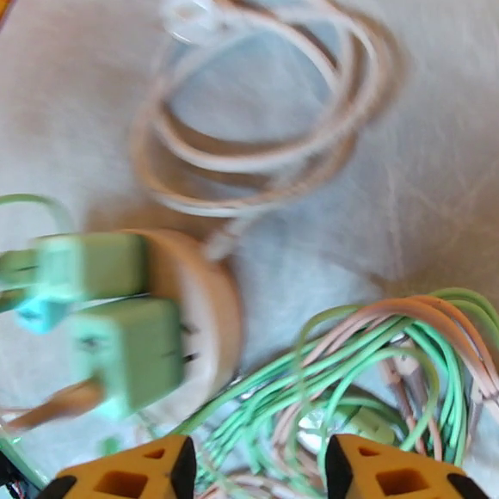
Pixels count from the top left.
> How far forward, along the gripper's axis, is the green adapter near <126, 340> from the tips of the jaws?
Estimated 1.4 in.
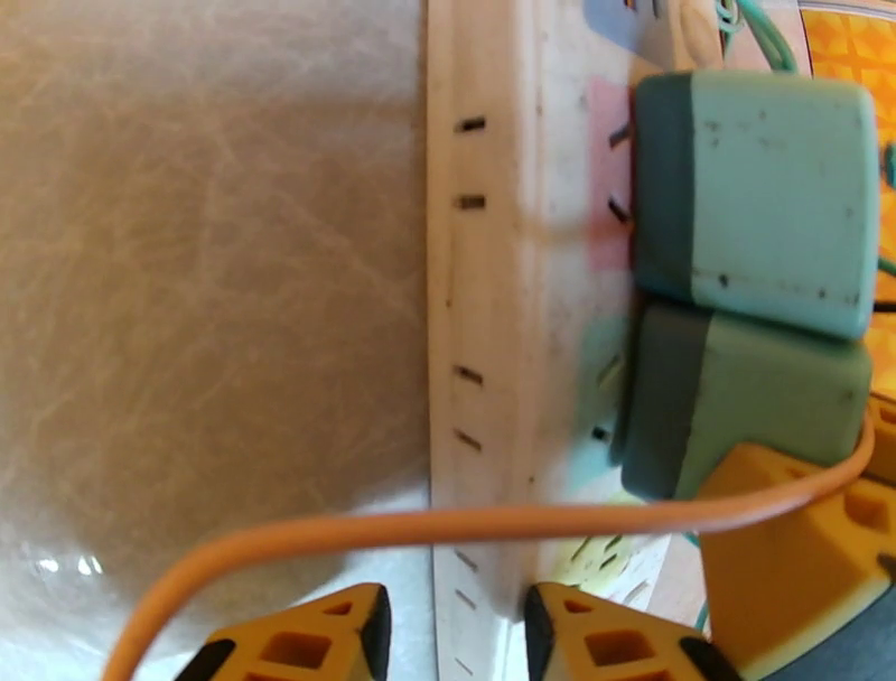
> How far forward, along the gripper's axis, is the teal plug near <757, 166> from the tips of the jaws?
Estimated 0.2 in.
